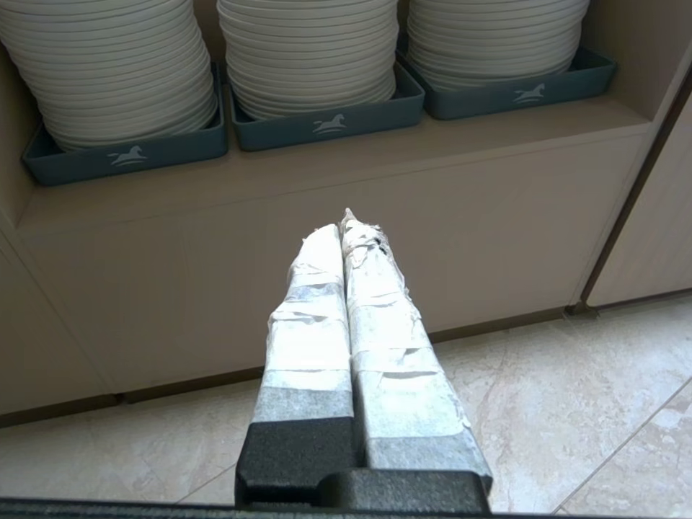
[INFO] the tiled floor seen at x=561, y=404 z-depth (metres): 0.780
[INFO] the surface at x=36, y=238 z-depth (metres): 0.525
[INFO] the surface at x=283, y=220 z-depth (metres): 0.596
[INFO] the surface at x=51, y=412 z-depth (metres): 0.753
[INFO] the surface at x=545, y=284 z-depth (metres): 0.807
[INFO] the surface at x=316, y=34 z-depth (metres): 0.548
